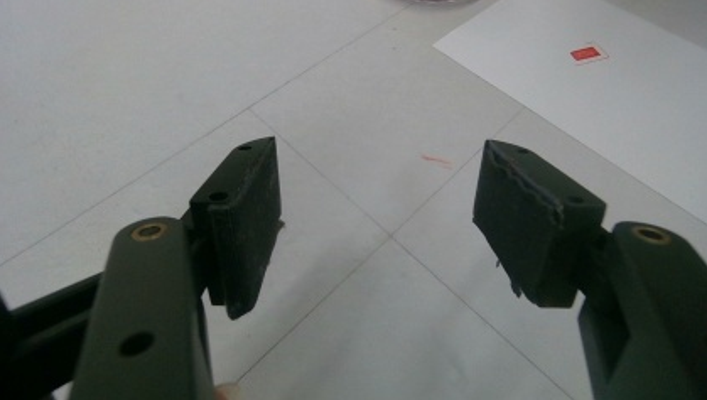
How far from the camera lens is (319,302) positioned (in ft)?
0.421

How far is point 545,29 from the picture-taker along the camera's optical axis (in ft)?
0.669

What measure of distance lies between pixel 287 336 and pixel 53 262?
0.092 meters

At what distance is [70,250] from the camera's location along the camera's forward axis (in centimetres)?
13.7

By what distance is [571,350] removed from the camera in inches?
4.77

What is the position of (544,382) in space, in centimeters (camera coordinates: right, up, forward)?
(6.1, -5.9, 11.6)

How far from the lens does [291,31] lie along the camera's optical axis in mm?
201

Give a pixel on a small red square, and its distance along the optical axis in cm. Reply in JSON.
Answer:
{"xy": [589, 53], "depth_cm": 19.5}

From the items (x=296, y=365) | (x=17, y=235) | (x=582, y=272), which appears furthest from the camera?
(x=17, y=235)

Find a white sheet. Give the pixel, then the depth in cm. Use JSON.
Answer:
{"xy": [604, 107], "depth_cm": 17.5}

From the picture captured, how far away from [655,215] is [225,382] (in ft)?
0.570

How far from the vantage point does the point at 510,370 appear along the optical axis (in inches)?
4.65

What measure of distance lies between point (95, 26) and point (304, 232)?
176 millimetres

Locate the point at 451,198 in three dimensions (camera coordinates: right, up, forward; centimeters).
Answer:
(4.0, 0.1, 15.0)

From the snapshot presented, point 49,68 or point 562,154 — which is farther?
point 49,68

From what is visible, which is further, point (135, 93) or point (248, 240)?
point (135, 93)

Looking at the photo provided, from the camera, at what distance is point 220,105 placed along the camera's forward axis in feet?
0.570

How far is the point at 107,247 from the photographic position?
137 mm
